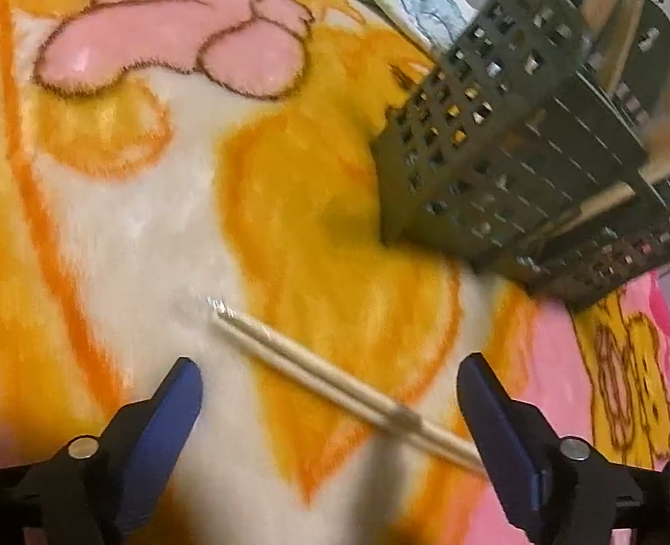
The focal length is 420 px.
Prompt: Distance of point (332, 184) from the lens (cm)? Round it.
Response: Around 18 cm.

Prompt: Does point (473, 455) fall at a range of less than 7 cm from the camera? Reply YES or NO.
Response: NO

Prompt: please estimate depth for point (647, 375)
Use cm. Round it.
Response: Close to 29 cm.

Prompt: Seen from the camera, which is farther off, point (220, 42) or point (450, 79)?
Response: Point (220, 42) is farther.

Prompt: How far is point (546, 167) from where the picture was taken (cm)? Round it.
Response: It's roughly 14 cm from the lens.

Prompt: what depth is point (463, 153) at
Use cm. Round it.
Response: Estimated at 14 cm.

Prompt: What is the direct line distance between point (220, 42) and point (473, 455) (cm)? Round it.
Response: Around 22 cm.

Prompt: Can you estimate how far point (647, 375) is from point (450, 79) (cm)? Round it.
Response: About 32 cm, straight-line.

